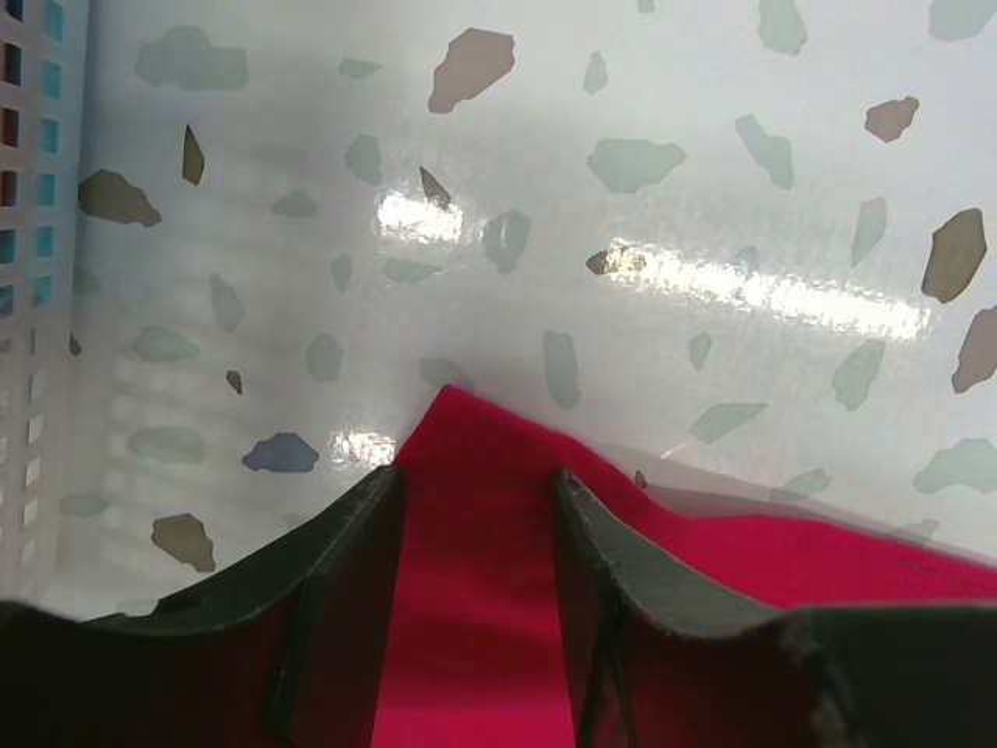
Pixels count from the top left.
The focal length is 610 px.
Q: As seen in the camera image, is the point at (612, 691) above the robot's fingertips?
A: no
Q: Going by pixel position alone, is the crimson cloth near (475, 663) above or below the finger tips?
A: below
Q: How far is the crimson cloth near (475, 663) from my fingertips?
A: 2.0 inches
